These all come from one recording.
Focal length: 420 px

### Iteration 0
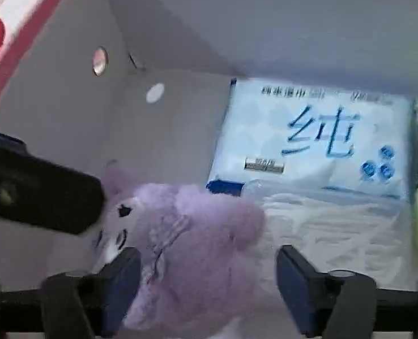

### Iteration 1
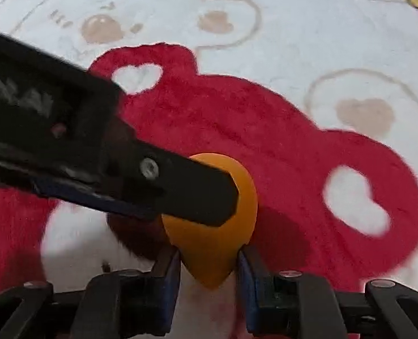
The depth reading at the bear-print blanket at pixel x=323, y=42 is 27.5 cm.
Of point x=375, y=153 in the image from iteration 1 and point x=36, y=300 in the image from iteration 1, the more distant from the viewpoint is point x=375, y=153 in the image from iteration 1.
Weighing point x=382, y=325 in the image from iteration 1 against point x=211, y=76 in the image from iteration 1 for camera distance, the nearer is point x=382, y=325 in the image from iteration 1.
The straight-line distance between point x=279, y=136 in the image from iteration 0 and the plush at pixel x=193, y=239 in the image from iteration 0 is 9.3 cm.
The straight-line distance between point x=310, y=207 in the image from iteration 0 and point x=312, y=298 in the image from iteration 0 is 11.6 cm.
